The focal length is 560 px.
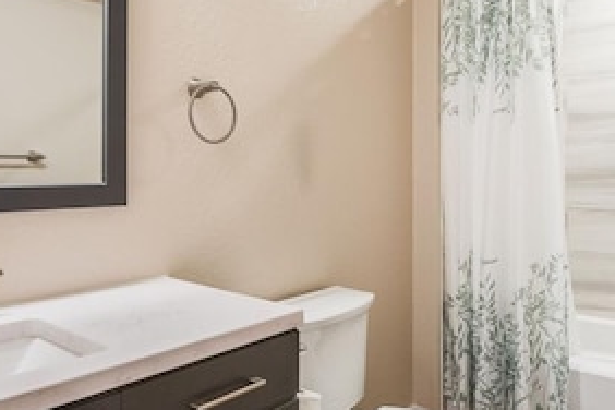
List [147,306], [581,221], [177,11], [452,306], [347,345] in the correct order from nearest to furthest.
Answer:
[147,306]
[177,11]
[347,345]
[452,306]
[581,221]

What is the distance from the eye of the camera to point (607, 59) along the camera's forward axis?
2.73 m

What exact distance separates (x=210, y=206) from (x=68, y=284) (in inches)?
18.1

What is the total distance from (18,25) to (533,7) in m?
1.74

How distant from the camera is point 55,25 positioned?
1.33 m

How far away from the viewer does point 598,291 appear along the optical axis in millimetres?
2829

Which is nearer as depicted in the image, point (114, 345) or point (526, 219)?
point (114, 345)

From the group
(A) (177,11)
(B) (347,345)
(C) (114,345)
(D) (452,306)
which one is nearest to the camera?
(C) (114,345)

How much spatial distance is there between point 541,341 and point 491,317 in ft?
0.66

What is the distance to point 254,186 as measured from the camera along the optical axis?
1816 mm

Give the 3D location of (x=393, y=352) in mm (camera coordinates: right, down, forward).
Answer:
(374, 621, 2477)

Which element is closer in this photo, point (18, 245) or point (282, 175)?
point (18, 245)

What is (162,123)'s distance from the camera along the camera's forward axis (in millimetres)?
1543

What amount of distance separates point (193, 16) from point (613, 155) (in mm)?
2187

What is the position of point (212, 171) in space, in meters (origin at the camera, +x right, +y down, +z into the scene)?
(-0.28, -0.11, 1.68)

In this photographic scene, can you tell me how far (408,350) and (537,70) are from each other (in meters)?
1.32

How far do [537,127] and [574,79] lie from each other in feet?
3.11

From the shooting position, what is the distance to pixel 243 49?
1.73 meters

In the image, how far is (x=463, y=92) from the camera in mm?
2289

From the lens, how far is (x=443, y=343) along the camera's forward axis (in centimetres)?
248

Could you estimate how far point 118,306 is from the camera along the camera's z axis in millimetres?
1275

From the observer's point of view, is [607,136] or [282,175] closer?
[282,175]

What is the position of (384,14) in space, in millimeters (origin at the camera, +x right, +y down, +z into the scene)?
(334, -827, 2347)
